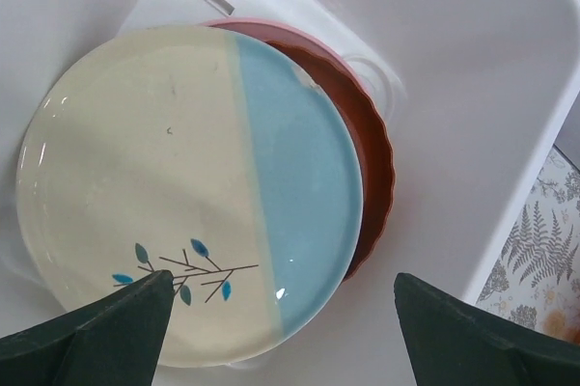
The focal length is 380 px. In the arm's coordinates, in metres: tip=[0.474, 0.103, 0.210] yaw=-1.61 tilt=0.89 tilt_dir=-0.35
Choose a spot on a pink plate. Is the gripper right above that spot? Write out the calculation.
Pink plate: pixel (308, 41)
Where the gripper would land: (229, 257)
Offset right in the picture ≈ 0.055 m
Offset up in the picture ≈ 0.147 m
Picture right, in the arm's axes = (cos(yaw), sin(yaw)) = (cos(-1.61), sin(-1.61)) = (-0.039, -0.999)
Picture up, in the arm's axes = (-sin(yaw), cos(yaw)) = (0.999, -0.039)
Move = offset right × picture right + offset up × picture up = 0.055 × (-0.039, -0.999) + 0.147 × (0.999, -0.039) = (0.145, -0.061) m
Goal = tip + move = (0.474, 0.103) + (0.145, -0.061) = (0.619, 0.042) m
Length of the move = √(0.145² + (-0.061)²) = 0.157 m
Lined up (within 0.02 m)? 0.157 ≥ 0.02, so no
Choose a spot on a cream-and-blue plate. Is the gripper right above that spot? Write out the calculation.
Cream-and-blue plate: pixel (188, 183)
Where the gripper would land: (229, 257)
Offset right in the picture ≈ -0.026 m
Offset up in the picture ≈ 0.045 m
Picture right, in the arm's axes = (cos(yaw), sin(yaw)) = (cos(-1.61), sin(-1.61)) = (-0.039, -0.999)
Picture up, in the arm's axes = (-sin(yaw), cos(yaw)) = (0.999, -0.039)
Move = offset right × picture right + offset up × picture up = -0.026 × (-0.039, -0.999) + 0.045 × (0.999, -0.039) = (0.046, 0.024) m
Goal = tip + move = (0.474, 0.103) + (0.046, 0.024) = (0.520, 0.127) m
Length of the move = √(0.046² + 0.024²) = 0.052 m
Lined up (within 0.02 m)? 0.052 ≥ 0.02, so no
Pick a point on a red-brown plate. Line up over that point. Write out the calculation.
Red-brown plate: pixel (374, 183)
Where the gripper would land: (229, 257)
Offset right in the picture ≈ 0.113 m
Offset up in the picture ≈ 0.051 m
Picture right, in the arm's axes = (cos(yaw), sin(yaw)) = (cos(-1.61), sin(-1.61)) = (-0.039, -0.999)
Picture up, in the arm's axes = (-sin(yaw), cos(yaw)) = (0.999, -0.039)
Move = offset right × picture right + offset up × picture up = 0.113 × (-0.039, -0.999) + 0.051 × (0.999, -0.039) = (0.047, -0.115) m
Goal = tip + move = (0.474, 0.103) + (0.047, -0.115) = (0.521, -0.012) m
Length of the move = √(0.047² + (-0.115)²) = 0.124 m
Lined up before moving (within 0.02 m)? 0.124 ≥ 0.02, so no
